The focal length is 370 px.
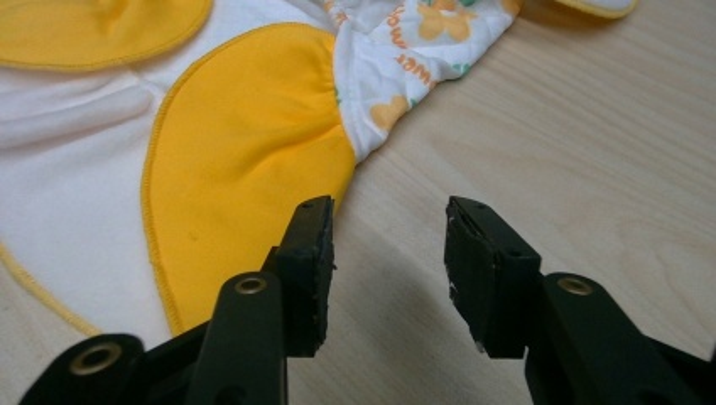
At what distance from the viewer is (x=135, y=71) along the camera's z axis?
0.528 ft

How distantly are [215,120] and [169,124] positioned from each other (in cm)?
1.7

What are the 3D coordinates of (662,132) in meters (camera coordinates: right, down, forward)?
(0.131, -0.030, 0.156)

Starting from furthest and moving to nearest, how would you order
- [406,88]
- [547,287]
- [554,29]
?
[554,29], [406,88], [547,287]

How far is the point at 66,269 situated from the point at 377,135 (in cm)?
11.8

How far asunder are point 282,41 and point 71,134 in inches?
3.61

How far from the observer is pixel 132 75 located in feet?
0.523

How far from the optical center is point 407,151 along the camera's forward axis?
15.0 centimetres

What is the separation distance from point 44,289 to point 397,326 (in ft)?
0.379

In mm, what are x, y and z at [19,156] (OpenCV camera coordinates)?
(-129, -18, 139)

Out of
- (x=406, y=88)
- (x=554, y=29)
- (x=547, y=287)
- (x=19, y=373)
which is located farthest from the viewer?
(x=554, y=29)

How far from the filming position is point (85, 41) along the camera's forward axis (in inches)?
6.33

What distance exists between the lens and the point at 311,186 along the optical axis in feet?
0.441

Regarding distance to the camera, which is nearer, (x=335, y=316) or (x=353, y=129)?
(x=335, y=316)

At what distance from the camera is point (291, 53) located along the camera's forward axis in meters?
0.155

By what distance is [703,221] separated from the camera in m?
0.137

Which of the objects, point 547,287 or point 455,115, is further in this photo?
point 455,115

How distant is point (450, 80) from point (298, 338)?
0.137 metres

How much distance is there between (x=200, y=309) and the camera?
11.6 cm

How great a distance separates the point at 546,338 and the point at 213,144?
0.122m

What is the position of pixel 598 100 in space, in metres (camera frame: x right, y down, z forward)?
(0.108, -0.046, 0.164)

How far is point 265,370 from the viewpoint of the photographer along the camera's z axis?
4.9 cm
